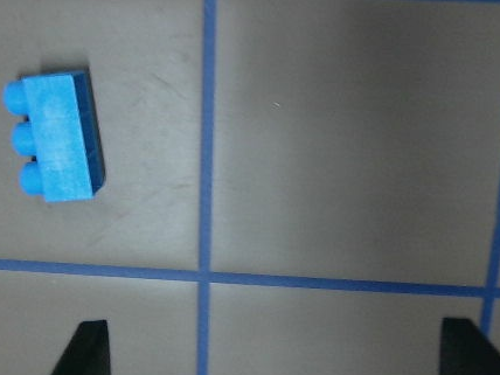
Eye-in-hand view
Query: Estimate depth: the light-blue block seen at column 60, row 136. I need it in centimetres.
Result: Roughly 40.6 centimetres from the viewpoint.
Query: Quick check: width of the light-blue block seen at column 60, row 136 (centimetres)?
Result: About 6.4 centimetres, judging by the image.
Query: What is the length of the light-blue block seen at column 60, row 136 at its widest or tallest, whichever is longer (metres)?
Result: It's 0.100 metres long.
